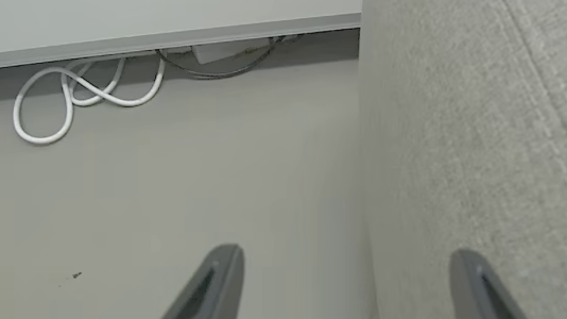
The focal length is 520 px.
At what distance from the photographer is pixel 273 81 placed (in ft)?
2.405

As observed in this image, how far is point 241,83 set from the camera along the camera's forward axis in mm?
737

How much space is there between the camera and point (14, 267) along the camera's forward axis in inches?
21.76

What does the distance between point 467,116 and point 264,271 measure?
0.371m

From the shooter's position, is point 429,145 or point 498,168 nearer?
point 498,168

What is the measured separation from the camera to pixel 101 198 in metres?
0.610

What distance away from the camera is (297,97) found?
2.298 ft

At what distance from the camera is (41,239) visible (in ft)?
1.890

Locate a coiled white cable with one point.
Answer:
(85, 93)

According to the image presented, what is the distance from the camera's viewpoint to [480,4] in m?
0.189

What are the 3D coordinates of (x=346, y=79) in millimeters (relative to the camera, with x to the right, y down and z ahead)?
(85, -107, 716)

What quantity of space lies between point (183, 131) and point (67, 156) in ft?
0.461

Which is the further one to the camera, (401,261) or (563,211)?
(401,261)

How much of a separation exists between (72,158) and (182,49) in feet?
0.705

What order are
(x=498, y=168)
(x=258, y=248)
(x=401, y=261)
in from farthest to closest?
(x=258, y=248), (x=401, y=261), (x=498, y=168)

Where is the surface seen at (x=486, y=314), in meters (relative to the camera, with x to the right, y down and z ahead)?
(0.032, 0.024, 0.076)

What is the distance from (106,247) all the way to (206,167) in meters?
0.143

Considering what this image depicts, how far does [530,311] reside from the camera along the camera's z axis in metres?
0.115
